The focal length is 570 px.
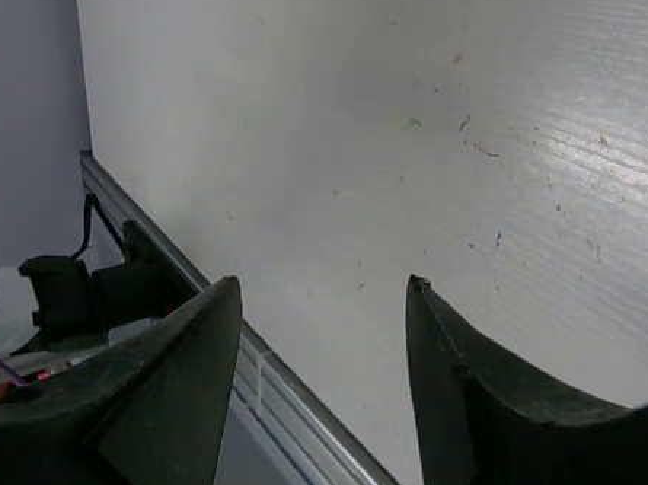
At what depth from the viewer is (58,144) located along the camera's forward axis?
2.566ft

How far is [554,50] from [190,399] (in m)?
0.177

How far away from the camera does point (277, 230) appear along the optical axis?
1.324 ft

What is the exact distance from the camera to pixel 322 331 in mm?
384

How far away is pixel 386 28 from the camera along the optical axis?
270 mm

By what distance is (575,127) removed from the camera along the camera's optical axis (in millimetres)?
203

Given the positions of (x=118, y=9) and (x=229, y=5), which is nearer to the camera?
(x=229, y=5)

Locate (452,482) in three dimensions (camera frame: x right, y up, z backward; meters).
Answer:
(0.018, -0.034, -0.082)

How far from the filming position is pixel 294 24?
0.331 meters

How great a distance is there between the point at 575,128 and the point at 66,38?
2.312 feet

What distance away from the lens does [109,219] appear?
2.433 ft

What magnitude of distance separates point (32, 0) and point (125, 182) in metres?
0.252

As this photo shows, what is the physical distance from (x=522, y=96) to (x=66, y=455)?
0.674 ft

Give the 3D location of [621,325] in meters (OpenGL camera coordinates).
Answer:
(0.109, -0.030, -0.207)

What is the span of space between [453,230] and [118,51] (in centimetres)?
47.5

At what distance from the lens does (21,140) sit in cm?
75.3

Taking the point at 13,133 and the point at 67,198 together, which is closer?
the point at 13,133

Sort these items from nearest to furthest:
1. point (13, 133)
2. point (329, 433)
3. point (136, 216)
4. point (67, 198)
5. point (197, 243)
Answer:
point (329, 433), point (197, 243), point (136, 216), point (13, 133), point (67, 198)

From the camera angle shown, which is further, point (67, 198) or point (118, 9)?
point (67, 198)

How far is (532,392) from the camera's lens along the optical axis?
0.076 metres

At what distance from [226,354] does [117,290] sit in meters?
0.483

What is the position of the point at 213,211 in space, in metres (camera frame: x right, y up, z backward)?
(-0.093, 0.026, -0.487)

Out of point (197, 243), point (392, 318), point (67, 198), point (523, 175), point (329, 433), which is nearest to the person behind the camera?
point (523, 175)
